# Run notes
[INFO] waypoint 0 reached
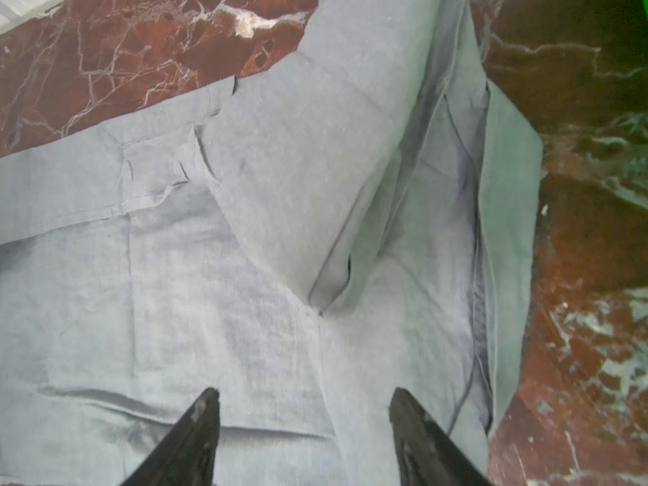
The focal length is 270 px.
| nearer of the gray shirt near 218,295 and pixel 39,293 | gray shirt near 218,295 |
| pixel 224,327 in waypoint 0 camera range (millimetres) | 220 |
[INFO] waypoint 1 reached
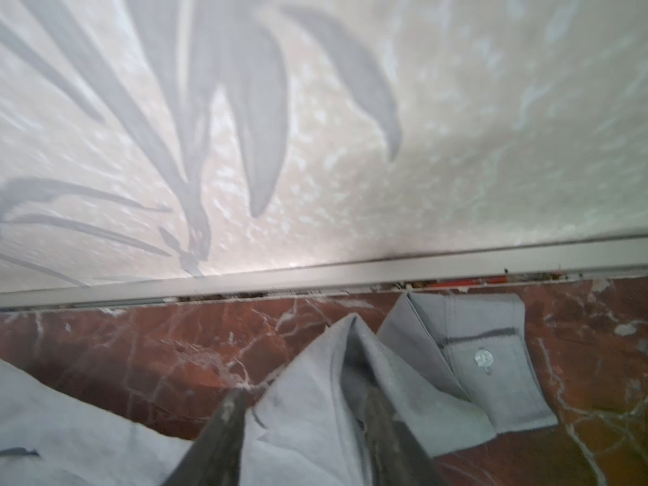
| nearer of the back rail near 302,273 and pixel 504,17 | pixel 504,17 |
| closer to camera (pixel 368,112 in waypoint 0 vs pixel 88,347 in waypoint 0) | pixel 368,112 in waypoint 0 |
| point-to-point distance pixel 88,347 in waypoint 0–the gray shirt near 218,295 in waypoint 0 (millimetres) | 156 |
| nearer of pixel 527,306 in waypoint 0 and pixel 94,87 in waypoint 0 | pixel 527,306 in waypoint 0 |
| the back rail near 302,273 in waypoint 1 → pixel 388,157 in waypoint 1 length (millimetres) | 160 |
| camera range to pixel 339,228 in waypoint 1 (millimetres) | 243 |
